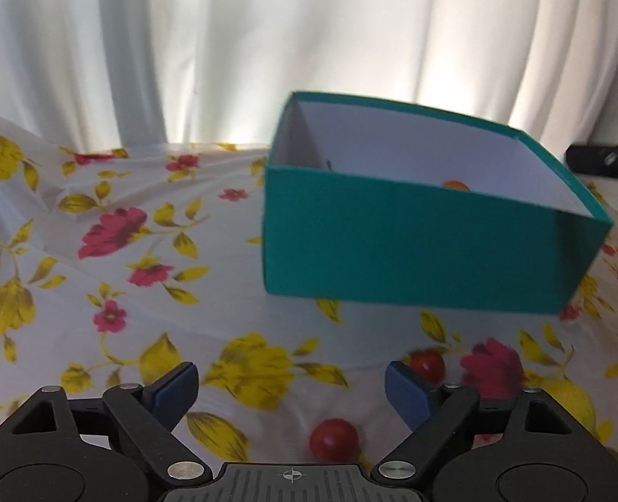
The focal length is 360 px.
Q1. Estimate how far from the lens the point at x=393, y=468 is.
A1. 6cm

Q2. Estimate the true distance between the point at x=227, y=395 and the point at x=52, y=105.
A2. 48cm

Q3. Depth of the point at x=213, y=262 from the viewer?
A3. 30cm

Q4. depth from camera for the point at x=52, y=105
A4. 39cm

